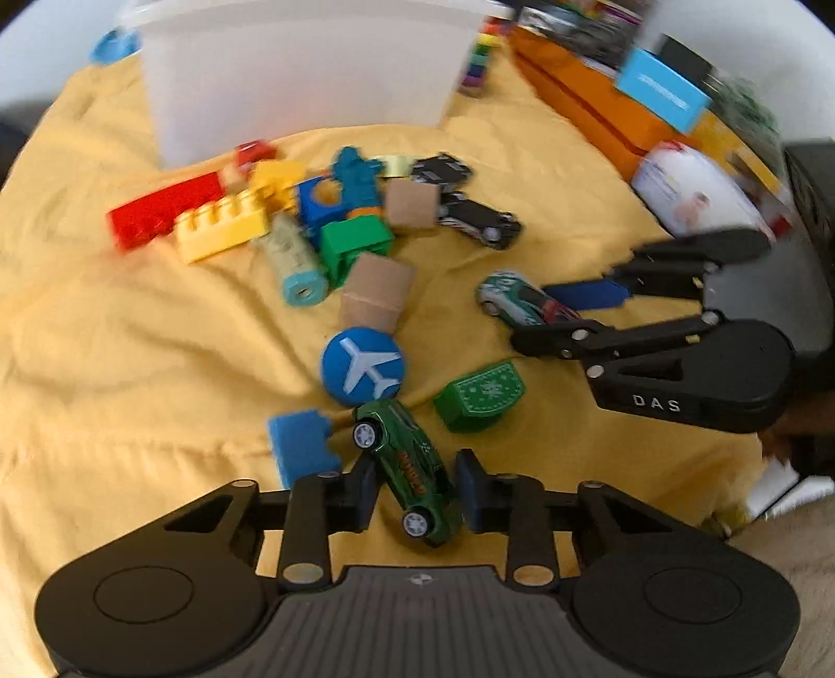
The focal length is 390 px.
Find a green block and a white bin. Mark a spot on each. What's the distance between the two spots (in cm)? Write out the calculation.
Green block: at (474, 401), depth ≈ 15.9 cm
White bin: at (233, 71), depth ≈ 16.0 cm
Difference across the image ≈ 23.2 cm
Depth difference = 16.0 − 15.9 = 0.1 cm
Distance = √(difference across the image² + depth difference²) = √(23.2² + 0.1²) = 23.2 cm
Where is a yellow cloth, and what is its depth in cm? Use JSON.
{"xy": [146, 370], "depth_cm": 14.4}
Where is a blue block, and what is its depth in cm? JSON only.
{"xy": [300, 436], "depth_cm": 13.6}
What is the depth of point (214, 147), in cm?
20.4
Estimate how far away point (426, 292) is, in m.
0.203
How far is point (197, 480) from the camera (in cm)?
13.2
